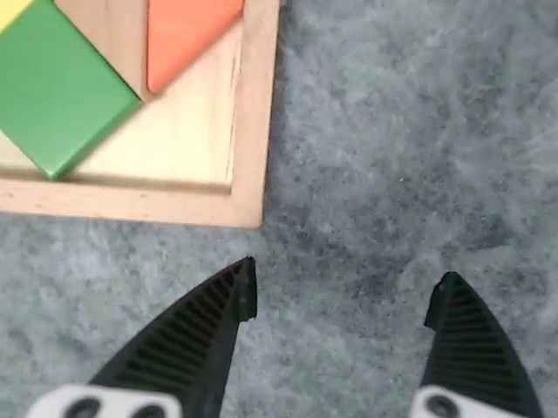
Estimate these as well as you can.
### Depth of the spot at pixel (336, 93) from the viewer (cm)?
12.6 cm or so.

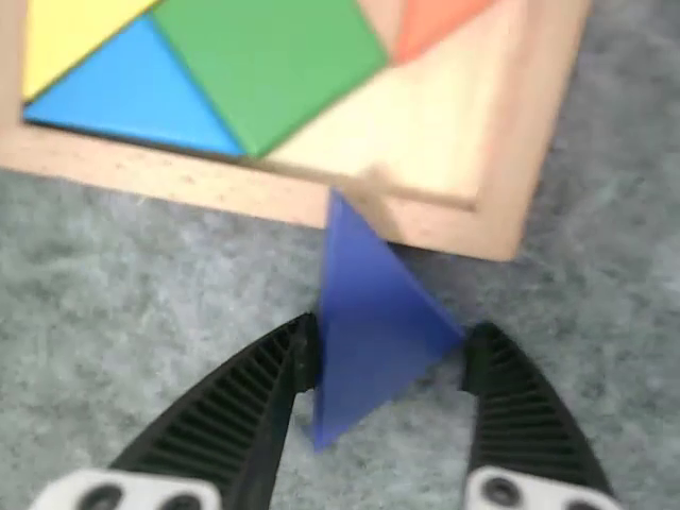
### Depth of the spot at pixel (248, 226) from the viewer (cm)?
11.7 cm or so.

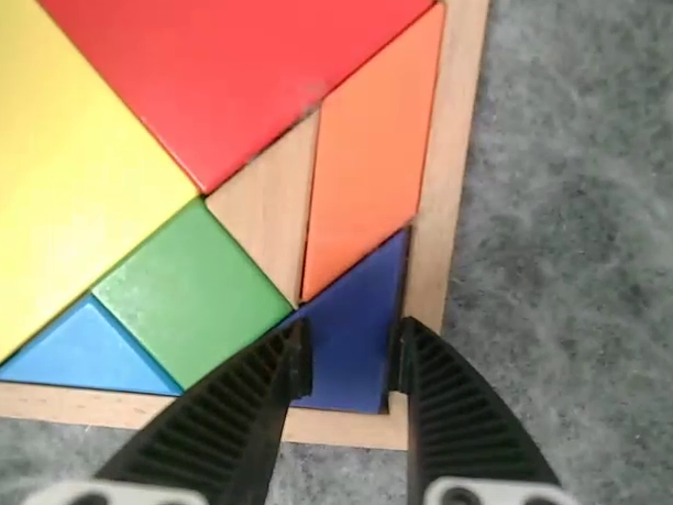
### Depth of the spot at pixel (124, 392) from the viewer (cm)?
13.5 cm or so.

